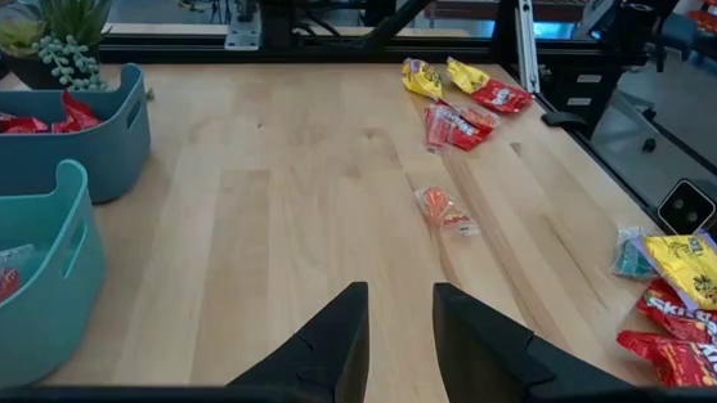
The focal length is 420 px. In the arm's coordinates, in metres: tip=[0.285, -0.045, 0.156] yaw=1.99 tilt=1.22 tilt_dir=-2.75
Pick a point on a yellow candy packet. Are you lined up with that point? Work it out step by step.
Yellow candy packet: pixel (686, 260)
Where the gripper would land, going straight down: below the image
Error right in the image: about 0.252 m
Error up in the image: about 0.165 m
Image right, in the arm's axes = (cos(yaw), sin(yaw)) = (cos(1.99), sin(1.99)) = (-0.407, 0.913)
Image up, in the arm's axes = (-sin(yaw), cos(yaw)) = (-0.913, -0.407)
Move = error right * image right + error up * image up = 0.252 * (-0.407, 0.913) + 0.165 * (-0.913, -0.407) = (-0.253, 0.163) m
Goal = tip + move = (0.285, -0.045) + (-0.253, 0.163) = (0.032, 0.118) m
Distance to move = sqrt((-0.253)^2 + 0.163^2) = 0.301 m
Lined up (within 0.02 m)? 0.301 >= 0.02, so no
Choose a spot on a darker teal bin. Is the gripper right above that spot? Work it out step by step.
Darker teal bin: pixel (5, 162)
Where the gripper would land, going straight down: below the image
Error right in the image: about -0.286 m
Error up in the image: about 0.202 m
Image right, in the arm's axes = (cos(yaw), sin(yaw)) = (cos(1.99), sin(1.99)) = (-0.407, 0.913)
Image up, in the arm's axes = (-sin(yaw), cos(yaw)) = (-0.913, -0.407)
Move = error right * image right + error up * image up = -0.286 * (-0.407, 0.913) + 0.202 * (-0.913, -0.407) = (-0.068, -0.343) m
Goal = tip + move = (0.285, -0.045) + (-0.068, -0.343) = (0.217, -0.388) m
Distance to move = sqrt((-0.068)^2 + (-0.343)^2) = 0.350 m
Lined up (within 0.02 m)? 0.350 >= 0.02, so no
